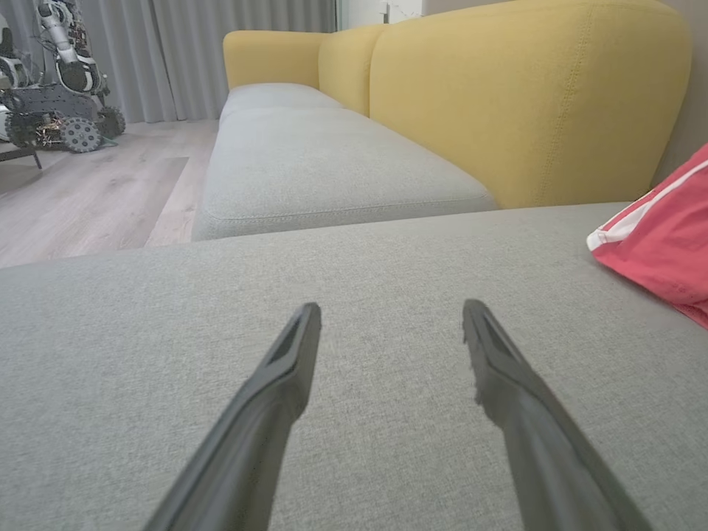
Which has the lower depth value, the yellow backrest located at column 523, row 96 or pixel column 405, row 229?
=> pixel column 405, row 229
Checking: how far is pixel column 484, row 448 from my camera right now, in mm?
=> 184 millimetres
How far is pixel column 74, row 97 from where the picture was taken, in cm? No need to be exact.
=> 236 centimetres
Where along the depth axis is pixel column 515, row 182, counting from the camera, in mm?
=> 700 millimetres
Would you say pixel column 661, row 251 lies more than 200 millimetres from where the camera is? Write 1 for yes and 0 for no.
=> 1
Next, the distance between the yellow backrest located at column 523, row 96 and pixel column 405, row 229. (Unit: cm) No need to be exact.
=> 43 centimetres
